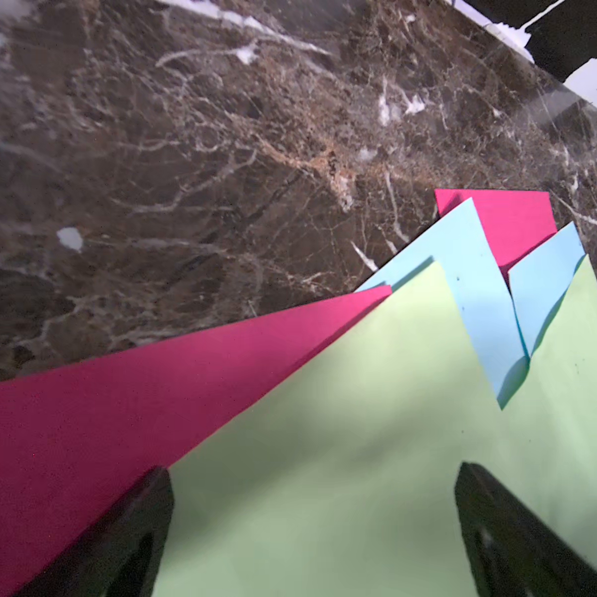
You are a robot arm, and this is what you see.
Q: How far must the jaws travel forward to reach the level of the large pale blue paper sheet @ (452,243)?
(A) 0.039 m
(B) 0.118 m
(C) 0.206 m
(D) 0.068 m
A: (B) 0.118 m
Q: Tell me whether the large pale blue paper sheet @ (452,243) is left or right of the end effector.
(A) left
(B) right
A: (B) right
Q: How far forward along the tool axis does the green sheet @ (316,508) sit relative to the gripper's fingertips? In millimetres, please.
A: 11 mm.
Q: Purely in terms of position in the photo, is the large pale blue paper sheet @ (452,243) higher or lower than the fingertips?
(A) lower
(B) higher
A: (B) higher
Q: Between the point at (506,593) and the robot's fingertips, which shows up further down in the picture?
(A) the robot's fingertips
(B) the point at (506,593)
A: (B) the point at (506,593)
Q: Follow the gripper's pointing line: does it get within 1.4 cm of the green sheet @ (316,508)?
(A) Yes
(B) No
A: (B) No
